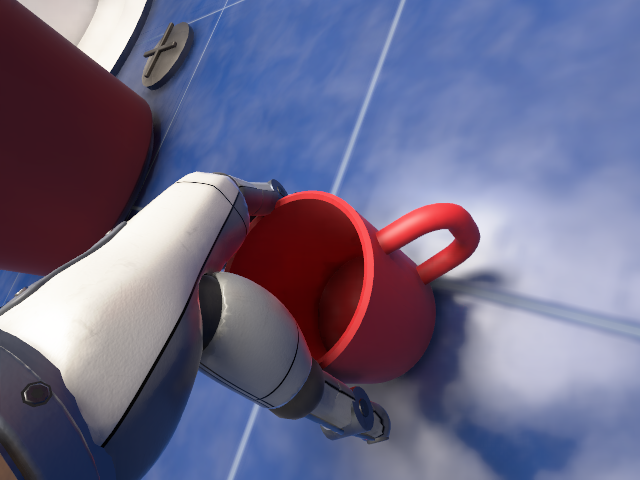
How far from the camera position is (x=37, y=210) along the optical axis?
0.382m

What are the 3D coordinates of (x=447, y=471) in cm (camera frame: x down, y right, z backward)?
(11.2, 6.1, -17.0)

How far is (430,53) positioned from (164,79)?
0.430m

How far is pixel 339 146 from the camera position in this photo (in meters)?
0.286

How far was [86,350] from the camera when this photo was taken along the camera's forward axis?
0.215ft

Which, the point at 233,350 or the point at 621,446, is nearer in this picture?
the point at 233,350

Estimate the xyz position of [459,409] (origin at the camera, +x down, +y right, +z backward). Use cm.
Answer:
(8.5, 7.0, -17.6)

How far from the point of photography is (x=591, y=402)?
149 millimetres

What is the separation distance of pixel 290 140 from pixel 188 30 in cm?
35.4

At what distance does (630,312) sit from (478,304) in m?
0.061

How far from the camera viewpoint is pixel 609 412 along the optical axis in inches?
5.72

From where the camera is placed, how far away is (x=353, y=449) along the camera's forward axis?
0.652 ft

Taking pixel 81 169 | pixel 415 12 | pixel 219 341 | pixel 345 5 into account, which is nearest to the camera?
pixel 219 341

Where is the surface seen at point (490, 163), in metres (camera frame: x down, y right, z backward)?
(-0.045, 0.101, -0.210)

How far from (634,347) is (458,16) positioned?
24.1cm

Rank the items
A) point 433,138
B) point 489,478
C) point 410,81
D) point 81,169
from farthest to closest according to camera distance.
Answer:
point 81,169 → point 410,81 → point 433,138 → point 489,478

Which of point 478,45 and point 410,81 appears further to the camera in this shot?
point 410,81

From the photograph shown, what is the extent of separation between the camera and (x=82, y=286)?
0.241 ft

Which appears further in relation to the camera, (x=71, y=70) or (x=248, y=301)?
(x=71, y=70)

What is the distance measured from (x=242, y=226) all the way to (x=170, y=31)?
58.1 centimetres

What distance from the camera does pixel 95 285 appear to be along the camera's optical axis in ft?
0.243

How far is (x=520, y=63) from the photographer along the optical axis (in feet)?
0.724

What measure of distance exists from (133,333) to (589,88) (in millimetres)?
243
